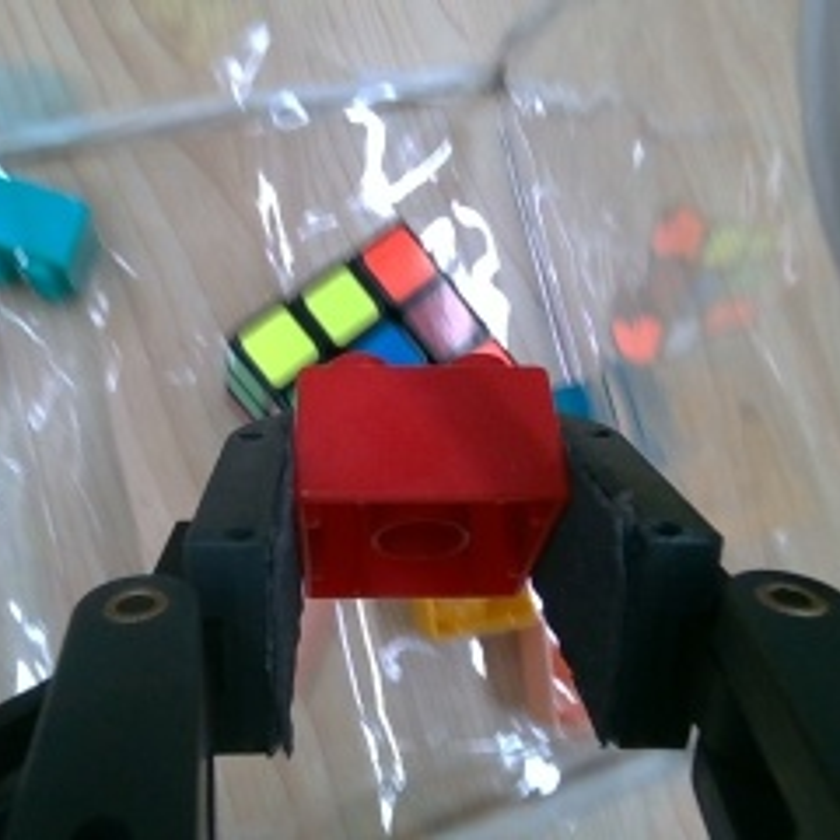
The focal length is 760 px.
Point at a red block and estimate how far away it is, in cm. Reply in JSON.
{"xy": [425, 474], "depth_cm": 8.7}
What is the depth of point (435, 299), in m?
0.192
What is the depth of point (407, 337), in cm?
19.0
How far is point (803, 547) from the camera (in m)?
0.268
